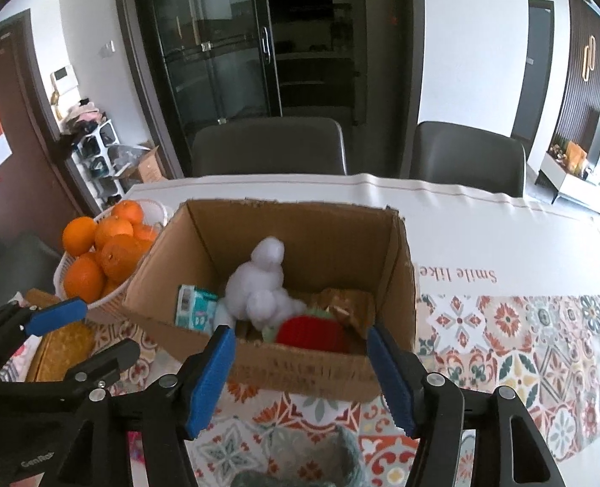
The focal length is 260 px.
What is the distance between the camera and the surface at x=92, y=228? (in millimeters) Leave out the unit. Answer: 383
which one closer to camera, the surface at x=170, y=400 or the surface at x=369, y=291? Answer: surface at x=170, y=400
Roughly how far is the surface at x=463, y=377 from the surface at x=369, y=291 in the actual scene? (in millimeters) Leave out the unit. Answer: 172
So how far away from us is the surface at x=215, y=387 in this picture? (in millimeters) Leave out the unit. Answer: 85
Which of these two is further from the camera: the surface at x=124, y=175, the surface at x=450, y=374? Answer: surface at x=124, y=175
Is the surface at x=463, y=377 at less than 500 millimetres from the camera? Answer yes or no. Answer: Yes
